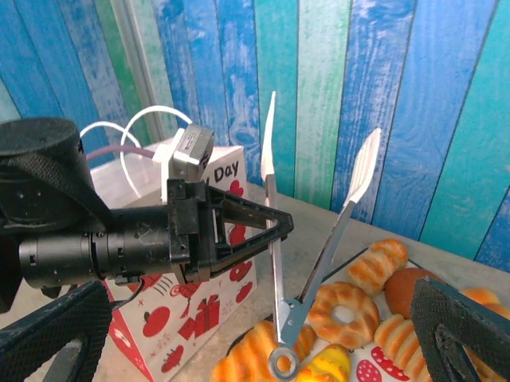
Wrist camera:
Input: To hold on to the brown bun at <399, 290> for as long as possible while panning, which way should the camera go, left or right?
Output: Right.
Input: Gripper's trailing side when heading for the brown bun, camera view: right or left?
Output: Left.
Input: If only the left half of the picture were kept, would the part of the tray at <367, 364> be cropped out?
Output: Yes.
